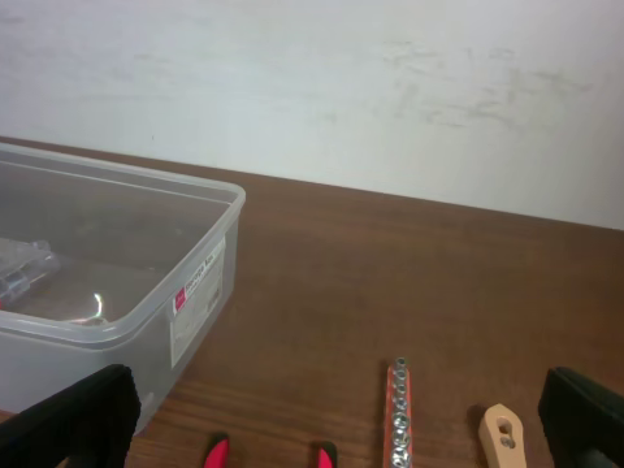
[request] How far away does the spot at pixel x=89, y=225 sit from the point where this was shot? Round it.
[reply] The camera is 0.40m from the spot at pixel x=89, y=225.
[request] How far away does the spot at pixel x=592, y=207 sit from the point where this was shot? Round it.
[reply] The camera is 0.58m from the spot at pixel x=592, y=207.
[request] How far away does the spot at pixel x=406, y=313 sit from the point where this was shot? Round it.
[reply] The camera is 0.39m from the spot at pixel x=406, y=313.
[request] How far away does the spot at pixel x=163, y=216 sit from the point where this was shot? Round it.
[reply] The camera is 0.38m from the spot at pixel x=163, y=216.
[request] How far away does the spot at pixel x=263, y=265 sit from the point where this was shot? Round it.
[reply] The camera is 0.44m from the spot at pixel x=263, y=265.
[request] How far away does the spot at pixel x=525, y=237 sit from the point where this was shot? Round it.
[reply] The camera is 0.54m from the spot at pixel x=525, y=237.
